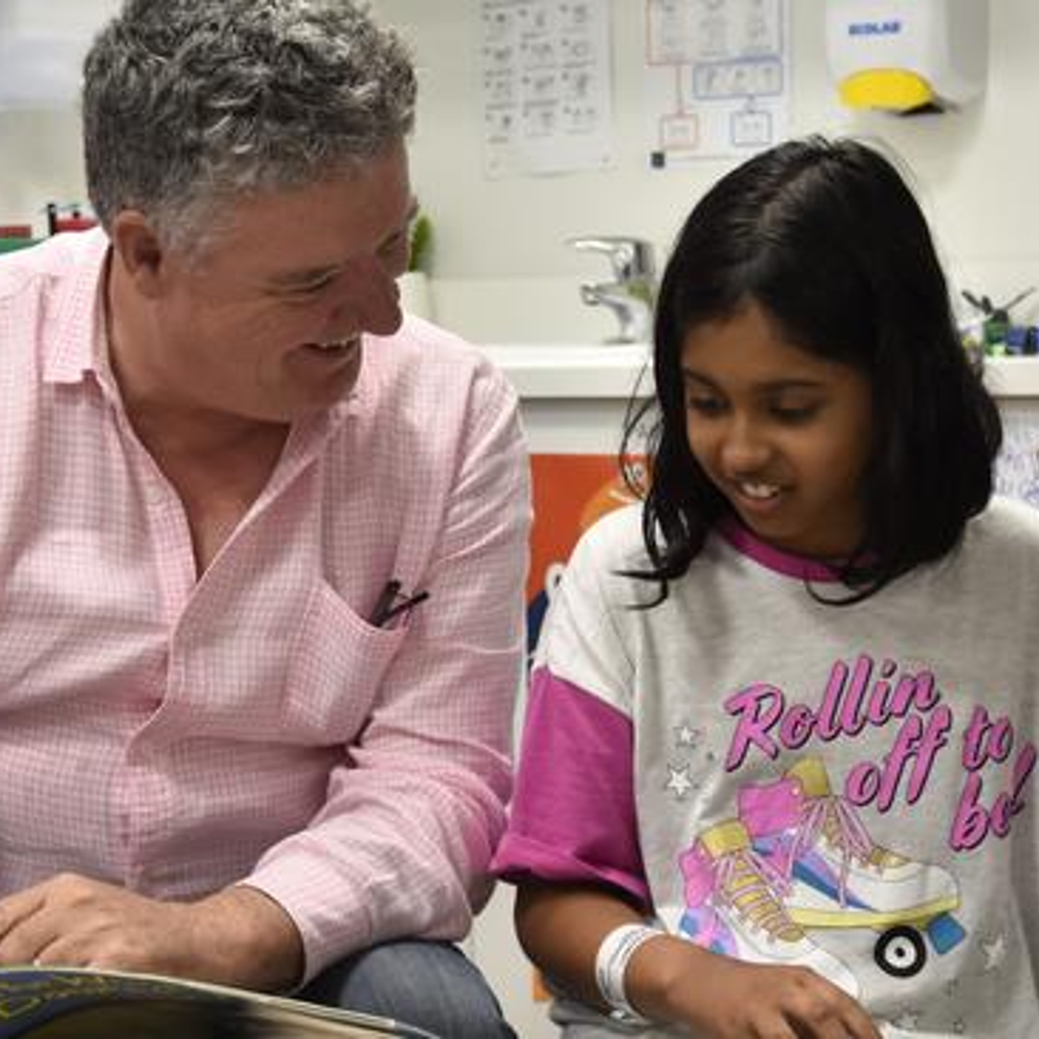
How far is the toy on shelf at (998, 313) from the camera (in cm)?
207.0
